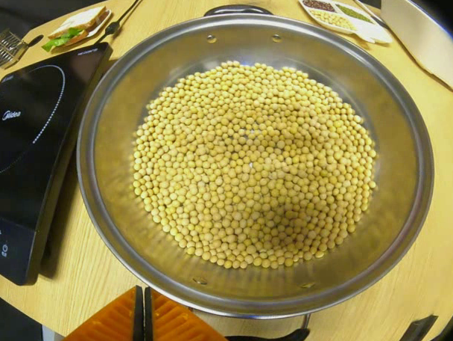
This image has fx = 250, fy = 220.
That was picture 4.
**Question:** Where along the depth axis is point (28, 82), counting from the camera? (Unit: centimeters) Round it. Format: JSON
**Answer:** {"answer_cm": 28}

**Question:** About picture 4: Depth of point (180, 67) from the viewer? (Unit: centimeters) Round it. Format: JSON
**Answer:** {"answer_cm": 25}

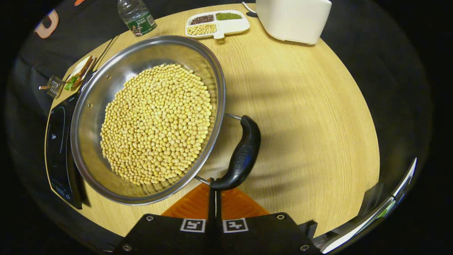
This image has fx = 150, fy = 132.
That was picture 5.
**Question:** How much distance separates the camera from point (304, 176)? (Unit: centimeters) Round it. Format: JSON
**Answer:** {"answer_cm": 18}

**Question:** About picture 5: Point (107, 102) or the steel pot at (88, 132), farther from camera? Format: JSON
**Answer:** {"answer": "point (107, 102)"}

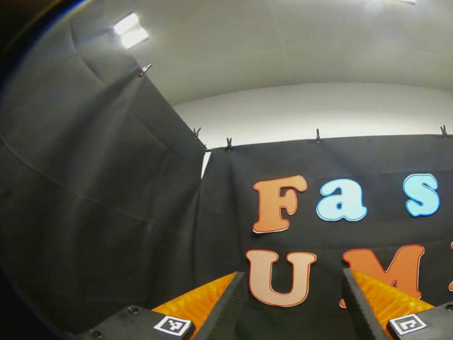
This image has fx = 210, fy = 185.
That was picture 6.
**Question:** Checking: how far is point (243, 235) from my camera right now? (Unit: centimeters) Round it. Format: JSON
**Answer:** {"answer_cm": 81}

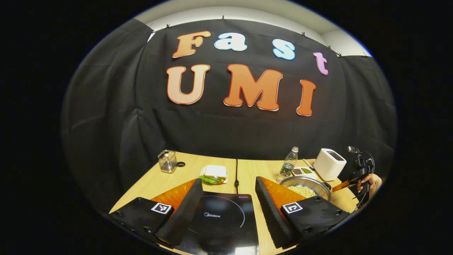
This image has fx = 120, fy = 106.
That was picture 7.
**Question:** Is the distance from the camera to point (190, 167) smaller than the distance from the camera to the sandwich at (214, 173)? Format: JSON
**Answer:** {"answer": false}

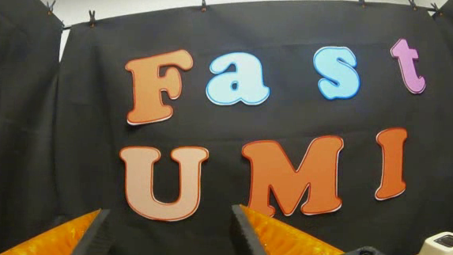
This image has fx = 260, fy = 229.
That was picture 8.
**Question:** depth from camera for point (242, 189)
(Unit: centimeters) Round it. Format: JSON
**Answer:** {"answer_cm": 72}

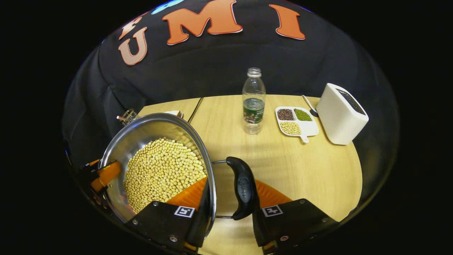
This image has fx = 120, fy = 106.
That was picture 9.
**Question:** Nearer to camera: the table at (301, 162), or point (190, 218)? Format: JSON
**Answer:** {"answer": "point (190, 218)"}

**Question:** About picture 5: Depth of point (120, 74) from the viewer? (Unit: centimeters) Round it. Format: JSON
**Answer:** {"answer_cm": 22}

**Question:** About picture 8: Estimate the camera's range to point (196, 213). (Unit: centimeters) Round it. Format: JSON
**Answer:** {"answer_cm": 73}

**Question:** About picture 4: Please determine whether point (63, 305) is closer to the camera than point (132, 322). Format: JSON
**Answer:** {"answer": false}

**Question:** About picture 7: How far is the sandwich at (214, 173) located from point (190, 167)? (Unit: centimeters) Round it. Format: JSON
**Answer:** {"answer_cm": 17}

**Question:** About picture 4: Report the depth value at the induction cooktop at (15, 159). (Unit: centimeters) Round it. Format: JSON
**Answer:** {"answer_cm": 22}

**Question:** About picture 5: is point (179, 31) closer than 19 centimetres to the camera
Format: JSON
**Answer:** {"answer": false}

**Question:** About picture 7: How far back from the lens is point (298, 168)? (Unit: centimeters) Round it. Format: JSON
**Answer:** {"answer_cm": 57}

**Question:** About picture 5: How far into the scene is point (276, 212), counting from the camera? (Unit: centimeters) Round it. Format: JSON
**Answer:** {"answer_cm": 17}

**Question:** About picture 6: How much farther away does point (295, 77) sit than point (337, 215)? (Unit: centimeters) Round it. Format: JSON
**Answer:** {"answer_cm": 143}

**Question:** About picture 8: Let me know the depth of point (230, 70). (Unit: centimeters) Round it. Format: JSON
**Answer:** {"answer_cm": 78}

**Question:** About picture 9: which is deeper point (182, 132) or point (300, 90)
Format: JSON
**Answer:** {"answer": "point (300, 90)"}

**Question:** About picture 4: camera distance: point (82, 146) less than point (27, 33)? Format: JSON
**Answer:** {"answer": true}

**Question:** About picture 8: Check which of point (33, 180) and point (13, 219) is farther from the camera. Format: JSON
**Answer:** {"answer": "point (33, 180)"}

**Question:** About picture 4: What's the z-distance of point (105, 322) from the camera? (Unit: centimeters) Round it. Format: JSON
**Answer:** {"answer_cm": 8}

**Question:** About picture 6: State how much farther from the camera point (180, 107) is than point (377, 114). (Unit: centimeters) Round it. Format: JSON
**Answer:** {"answer_cm": 152}

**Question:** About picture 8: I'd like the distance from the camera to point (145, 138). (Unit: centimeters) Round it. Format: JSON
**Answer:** {"answer_cm": 75}

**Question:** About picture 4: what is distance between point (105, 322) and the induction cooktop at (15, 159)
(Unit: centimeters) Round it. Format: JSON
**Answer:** {"answer_cm": 27}

